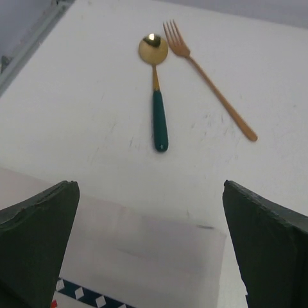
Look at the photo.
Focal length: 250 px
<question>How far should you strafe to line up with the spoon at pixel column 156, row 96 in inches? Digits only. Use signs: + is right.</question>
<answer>+0.3</answer>
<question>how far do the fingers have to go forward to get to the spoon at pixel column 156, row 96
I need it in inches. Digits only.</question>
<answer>6.5</answer>
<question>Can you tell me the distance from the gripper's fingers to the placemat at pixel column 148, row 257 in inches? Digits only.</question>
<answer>3.7</answer>
